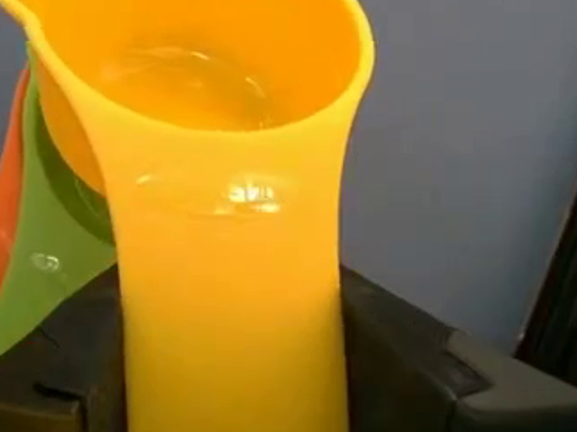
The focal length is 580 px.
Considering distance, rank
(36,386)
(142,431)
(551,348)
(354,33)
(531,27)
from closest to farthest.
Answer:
(36,386)
(142,431)
(354,33)
(551,348)
(531,27)

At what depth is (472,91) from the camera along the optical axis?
0.868 ft

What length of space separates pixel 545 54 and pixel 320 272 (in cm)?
22.9

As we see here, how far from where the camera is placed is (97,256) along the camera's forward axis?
149 mm

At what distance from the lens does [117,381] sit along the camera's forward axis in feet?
0.241

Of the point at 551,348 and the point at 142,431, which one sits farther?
the point at 551,348

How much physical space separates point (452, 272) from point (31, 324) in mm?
168

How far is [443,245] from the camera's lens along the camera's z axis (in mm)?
251

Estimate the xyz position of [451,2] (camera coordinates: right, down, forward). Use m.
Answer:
(0.069, -0.093, 0.268)

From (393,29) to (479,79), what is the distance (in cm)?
4.3

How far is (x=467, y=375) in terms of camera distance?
71 millimetres

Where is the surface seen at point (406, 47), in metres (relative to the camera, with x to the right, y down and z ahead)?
(0.049, -0.072, 0.258)

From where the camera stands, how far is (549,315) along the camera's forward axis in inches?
9.97

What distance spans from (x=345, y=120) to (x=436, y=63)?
0.177 meters

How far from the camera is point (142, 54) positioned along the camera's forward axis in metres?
0.128

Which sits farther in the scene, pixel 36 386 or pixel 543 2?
pixel 543 2

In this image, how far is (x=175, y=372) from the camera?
3.27 inches

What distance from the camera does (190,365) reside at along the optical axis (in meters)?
0.084

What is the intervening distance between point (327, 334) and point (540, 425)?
0.124 feet

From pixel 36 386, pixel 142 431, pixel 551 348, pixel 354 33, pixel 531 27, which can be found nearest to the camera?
pixel 36 386

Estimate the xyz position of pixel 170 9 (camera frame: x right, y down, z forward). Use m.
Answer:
(-0.026, -0.045, 0.124)

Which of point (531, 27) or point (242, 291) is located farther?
point (531, 27)
